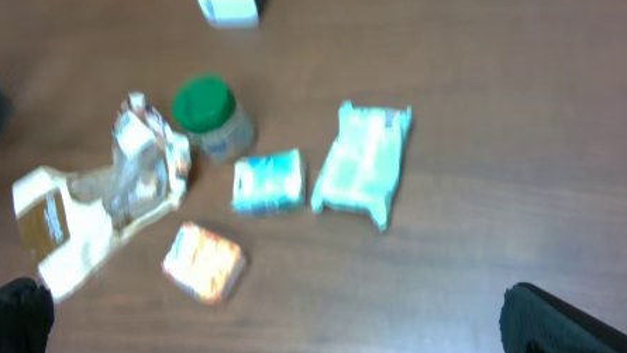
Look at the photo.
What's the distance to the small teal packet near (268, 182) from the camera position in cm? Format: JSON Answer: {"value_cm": 46}
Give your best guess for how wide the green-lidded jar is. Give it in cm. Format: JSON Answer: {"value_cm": 6}
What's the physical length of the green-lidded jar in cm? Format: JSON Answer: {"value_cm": 9}
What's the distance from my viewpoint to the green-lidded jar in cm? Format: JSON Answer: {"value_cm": 46}
